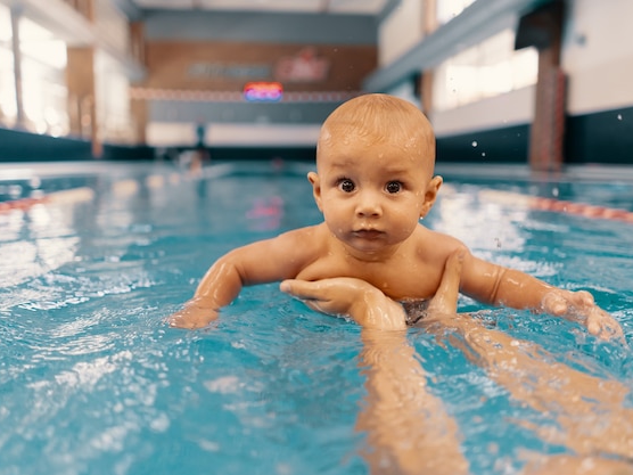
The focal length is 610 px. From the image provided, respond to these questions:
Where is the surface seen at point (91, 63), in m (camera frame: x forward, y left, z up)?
(15.98, 5.86, 4.54)

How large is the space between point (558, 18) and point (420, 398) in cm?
1146

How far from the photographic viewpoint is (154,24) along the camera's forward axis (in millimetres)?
22022

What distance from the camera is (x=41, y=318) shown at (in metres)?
1.90

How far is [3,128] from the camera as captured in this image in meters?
10.6

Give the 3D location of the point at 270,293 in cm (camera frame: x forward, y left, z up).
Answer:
(227, 17, -21)

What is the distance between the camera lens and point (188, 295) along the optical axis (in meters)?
2.26

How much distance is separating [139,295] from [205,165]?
19.1m

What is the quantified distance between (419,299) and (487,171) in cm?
1176

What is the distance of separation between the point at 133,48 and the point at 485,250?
800 inches

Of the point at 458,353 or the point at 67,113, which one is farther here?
the point at 67,113

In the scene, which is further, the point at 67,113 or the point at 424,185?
the point at 67,113

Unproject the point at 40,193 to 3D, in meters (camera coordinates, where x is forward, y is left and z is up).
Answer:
(7.25, 3.26, 0.52)

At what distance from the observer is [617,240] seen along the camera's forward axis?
3648mm

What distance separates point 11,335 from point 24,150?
1146cm

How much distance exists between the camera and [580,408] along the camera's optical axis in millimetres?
1105

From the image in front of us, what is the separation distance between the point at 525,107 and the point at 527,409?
1232 cm

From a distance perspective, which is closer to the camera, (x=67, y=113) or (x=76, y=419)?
(x=76, y=419)

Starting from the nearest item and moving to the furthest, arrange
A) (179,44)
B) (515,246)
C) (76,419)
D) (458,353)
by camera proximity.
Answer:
(76,419), (458,353), (515,246), (179,44)

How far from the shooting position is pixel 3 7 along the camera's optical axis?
12.1 meters

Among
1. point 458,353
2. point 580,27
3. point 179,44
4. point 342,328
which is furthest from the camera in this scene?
point 179,44

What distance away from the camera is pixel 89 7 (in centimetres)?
1534

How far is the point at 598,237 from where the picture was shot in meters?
3.82
